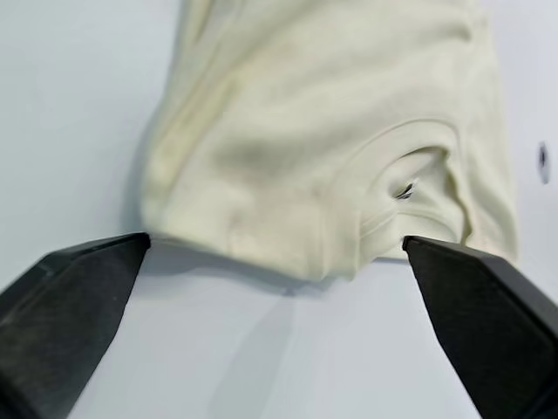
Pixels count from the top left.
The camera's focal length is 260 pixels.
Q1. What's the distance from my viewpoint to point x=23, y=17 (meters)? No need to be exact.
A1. Approx. 0.08 m

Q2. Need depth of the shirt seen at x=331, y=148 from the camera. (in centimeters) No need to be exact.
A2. Approx. 11 cm

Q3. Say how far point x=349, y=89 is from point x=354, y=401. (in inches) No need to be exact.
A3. Approx. 7 in

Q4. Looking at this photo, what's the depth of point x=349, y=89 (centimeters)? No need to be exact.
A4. Approx. 12 cm

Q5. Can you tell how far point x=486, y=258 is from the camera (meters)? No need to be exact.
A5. Approx. 0.06 m

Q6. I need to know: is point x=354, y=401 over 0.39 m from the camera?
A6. No

